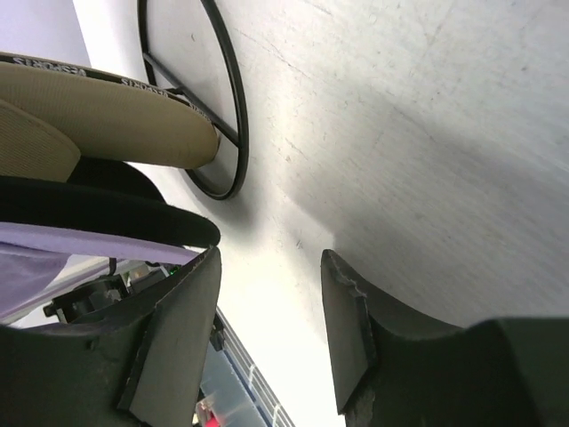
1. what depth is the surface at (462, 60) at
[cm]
I'd estimate 8.1 centimetres.
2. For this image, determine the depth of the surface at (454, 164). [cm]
9.2 centimetres from the camera.
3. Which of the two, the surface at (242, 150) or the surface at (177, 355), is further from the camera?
The surface at (242, 150) is further.
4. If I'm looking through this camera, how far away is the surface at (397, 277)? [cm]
Approximately 12.6 centimetres.
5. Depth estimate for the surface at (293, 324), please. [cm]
Depth: 22.1 centimetres.
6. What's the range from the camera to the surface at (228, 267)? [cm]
Roughly 29.3 centimetres from the viewpoint.
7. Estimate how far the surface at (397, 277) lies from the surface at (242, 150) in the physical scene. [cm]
Around 10.2 centimetres.
